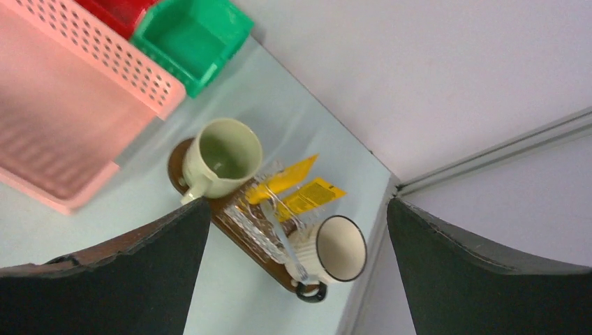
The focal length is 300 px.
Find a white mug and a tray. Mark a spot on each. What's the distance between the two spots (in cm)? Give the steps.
White mug: pixel (223, 160), depth ≈ 44.4 cm
Tray: pixel (87, 91), depth ≈ 41.2 cm
Gap across the image ≈ 20.4 cm
Depth gap = 44.4 − 41.2 = 3.2 cm
Total distance = √(gap across the image² + depth gap²) = √(20.4² + 3.2²) = 20.6 cm
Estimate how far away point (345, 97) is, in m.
0.67
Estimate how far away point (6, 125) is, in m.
0.35
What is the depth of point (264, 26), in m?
0.64
